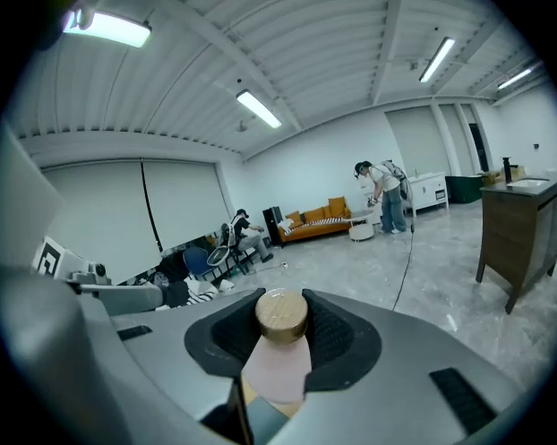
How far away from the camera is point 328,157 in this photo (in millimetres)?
3125

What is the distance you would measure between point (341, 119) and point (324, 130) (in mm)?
528

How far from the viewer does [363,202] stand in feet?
9.642

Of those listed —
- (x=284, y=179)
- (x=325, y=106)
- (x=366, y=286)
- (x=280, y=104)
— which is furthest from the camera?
(x=284, y=179)

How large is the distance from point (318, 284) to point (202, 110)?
10.472ft

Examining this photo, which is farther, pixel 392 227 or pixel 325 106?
pixel 325 106

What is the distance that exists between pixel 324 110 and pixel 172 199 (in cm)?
388.3

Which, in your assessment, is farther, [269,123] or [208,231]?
[208,231]

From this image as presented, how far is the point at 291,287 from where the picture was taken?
1.631 m

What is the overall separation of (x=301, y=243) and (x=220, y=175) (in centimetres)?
270.1

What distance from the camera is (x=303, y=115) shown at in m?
2.700

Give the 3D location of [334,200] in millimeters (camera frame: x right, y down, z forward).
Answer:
(1401, -565, 3212)

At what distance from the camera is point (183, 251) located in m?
2.284

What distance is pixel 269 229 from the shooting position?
12.619 feet

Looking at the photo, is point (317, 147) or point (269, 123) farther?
point (317, 147)

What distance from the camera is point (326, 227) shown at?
2913mm

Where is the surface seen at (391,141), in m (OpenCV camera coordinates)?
(2.707, -1.983, 2.367)

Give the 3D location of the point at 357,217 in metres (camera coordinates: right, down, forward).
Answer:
(1.432, -0.099, 2.228)

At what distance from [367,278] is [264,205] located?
340.2cm

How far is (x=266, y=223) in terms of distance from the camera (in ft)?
12.806

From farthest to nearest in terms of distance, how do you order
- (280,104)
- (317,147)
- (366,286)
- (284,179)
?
1. (284,179)
2. (317,147)
3. (280,104)
4. (366,286)

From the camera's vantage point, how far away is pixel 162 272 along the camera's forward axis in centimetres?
168.6

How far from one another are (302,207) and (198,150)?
2.939 metres
